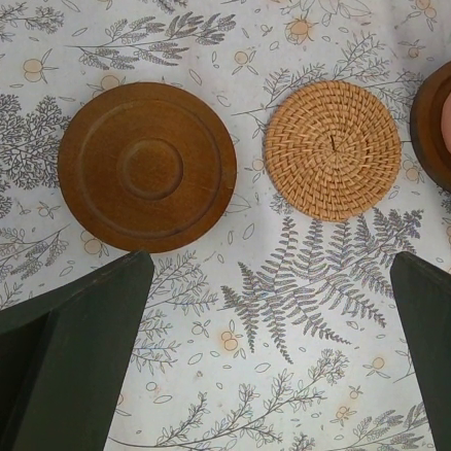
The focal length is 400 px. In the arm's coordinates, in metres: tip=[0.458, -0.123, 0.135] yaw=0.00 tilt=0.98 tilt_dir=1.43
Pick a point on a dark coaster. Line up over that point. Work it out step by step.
Dark coaster: at (148, 162)
Spot straight below the gripper: (237, 254)
Gap right in the picture ≈ -0.058 m
Gap up in the picture ≈ 0.059 m
Picture right, in the arm's axes = (cos(yaw), sin(yaw)) = (cos(0.00), sin(0.00)) = (1.000, 0.000)
Picture up, in the arm's axes = (-sin(yaw), cos(yaw)) = (0.000, 1.000)
Move = gap right · picture right + gap up · picture up = -0.058 · (1.000, 0.000) + 0.059 · (0.000, 1.000) = (-0.058, 0.059) m
Goal = tip + move = (0.458, -0.123) + (-0.058, 0.059) = (0.400, -0.064) m
Distance to move = √((-0.058)² + 0.059²) = 0.083 m
Lined up already (within 0.02 m)? 0.083 ≥ 0.02, so no
